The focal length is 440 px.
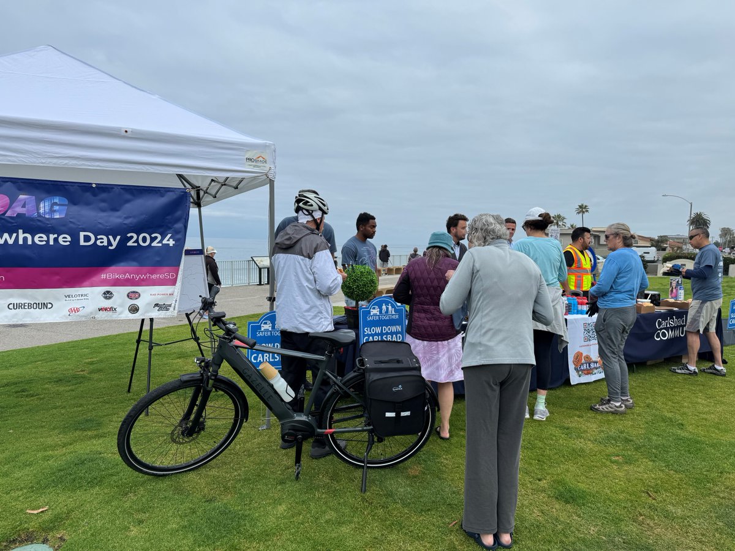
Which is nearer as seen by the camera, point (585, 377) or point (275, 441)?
point (275, 441)

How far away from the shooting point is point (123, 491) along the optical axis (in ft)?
9.51

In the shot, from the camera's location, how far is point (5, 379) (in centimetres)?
536

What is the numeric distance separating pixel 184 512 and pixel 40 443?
1.79 m

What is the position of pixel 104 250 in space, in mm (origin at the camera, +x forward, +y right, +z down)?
(3635, -2161, -209)

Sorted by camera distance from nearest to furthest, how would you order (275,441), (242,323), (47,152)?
1. (47,152)
2. (275,441)
3. (242,323)

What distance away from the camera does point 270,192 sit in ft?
13.0

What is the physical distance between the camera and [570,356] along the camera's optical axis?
526cm

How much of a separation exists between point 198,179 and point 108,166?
6.72 ft

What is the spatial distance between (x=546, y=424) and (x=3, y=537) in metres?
4.02

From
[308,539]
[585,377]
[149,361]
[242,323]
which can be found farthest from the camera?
[242,323]

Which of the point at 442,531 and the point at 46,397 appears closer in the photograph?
the point at 442,531

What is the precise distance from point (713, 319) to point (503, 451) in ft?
16.0

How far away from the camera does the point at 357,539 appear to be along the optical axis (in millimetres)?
2471

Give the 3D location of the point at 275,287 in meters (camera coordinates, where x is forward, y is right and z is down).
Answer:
(3.68, -0.77, 0.10)

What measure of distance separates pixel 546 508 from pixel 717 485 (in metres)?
1.34

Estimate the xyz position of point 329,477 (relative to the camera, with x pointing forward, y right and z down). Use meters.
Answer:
(3.16, -0.27, 1.44)

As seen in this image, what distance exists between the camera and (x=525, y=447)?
11.8 ft

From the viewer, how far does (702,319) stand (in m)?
5.56

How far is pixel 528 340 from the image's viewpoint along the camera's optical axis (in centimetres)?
234

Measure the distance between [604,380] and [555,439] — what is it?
2.26 meters

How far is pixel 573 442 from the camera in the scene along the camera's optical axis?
3.74m

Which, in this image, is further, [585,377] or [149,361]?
[585,377]
